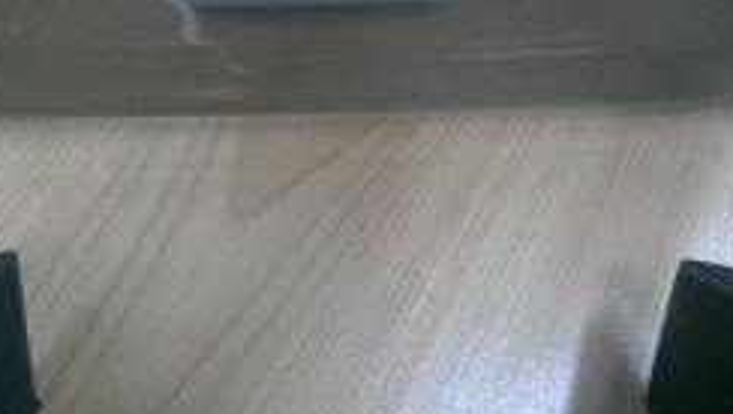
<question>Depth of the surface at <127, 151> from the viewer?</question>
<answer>112 mm.</answer>
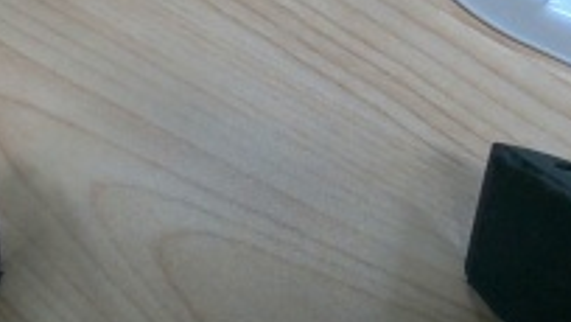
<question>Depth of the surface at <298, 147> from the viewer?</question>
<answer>114 mm.</answer>
